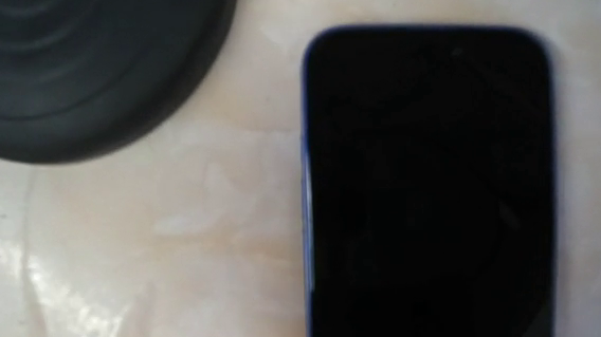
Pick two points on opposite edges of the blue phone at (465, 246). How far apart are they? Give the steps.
Actual size ≈ 7.2 cm
Edge pixels: (305, 246), (554, 246)
Apparent size = 554 − 305 = 249 px
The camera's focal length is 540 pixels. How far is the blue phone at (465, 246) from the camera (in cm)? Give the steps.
Depth = focal length × actual size / apparent size = 540 × 7.2 / 249 = 15.6 cm
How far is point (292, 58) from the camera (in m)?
0.153
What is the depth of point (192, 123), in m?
0.153
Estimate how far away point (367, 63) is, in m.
0.147
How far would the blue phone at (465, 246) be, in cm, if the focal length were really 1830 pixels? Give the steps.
Depth = focal length × actual size / apparent size = 1830 × 7.2 / 249 = 52.9 cm
